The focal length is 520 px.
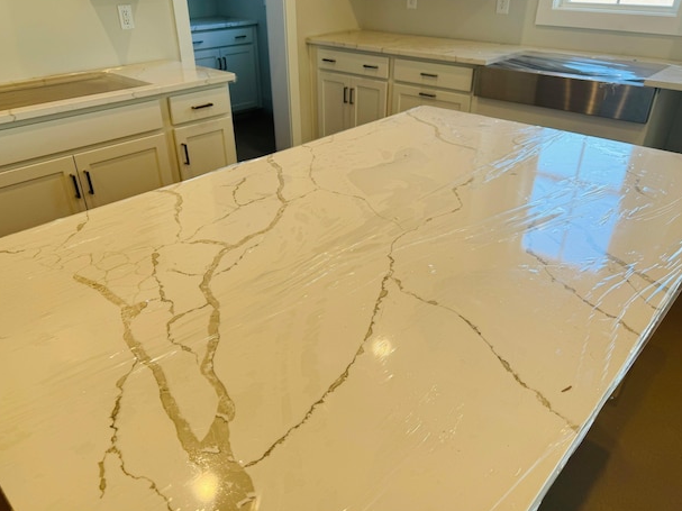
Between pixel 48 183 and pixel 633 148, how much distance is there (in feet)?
6.97

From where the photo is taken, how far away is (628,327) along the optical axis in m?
0.82

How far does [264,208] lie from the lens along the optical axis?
1190 millimetres

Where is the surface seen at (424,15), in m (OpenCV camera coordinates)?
(0.59, -1.71, 3.65)

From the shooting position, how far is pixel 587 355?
77cm

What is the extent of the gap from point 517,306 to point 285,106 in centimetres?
321

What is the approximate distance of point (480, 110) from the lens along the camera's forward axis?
2.94 meters

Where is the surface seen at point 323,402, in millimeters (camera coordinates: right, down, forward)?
(-24, 197, 691)

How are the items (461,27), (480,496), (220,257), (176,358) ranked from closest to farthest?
(480,496) < (176,358) < (220,257) < (461,27)

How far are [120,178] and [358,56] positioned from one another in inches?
73.4

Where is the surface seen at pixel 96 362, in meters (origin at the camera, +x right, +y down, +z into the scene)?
(-0.36, 0.16, 0.75)

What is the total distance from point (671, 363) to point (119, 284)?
6.79 ft

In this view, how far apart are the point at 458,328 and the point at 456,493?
0.95 feet

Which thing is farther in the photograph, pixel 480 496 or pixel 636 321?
pixel 636 321

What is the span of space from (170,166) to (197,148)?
164 millimetres

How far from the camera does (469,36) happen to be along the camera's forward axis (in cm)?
348

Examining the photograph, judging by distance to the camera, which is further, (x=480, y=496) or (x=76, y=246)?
(x=76, y=246)

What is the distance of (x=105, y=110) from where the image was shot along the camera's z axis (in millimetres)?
2138

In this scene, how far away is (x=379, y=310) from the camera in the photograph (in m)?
0.86

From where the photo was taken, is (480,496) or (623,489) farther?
(623,489)

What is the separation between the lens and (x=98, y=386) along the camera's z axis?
709 millimetres

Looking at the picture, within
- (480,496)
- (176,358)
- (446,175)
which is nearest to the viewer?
(480,496)

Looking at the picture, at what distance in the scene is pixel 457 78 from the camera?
2.98 meters
